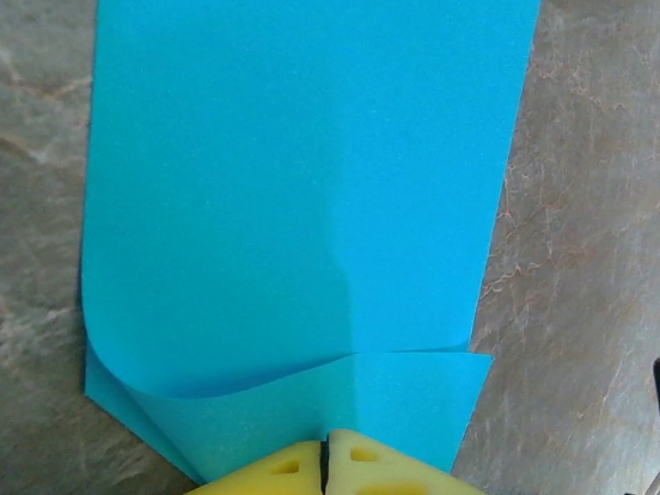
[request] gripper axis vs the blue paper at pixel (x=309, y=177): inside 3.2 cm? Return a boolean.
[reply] false
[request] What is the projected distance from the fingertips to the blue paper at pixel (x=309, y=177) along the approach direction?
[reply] 1.4 cm
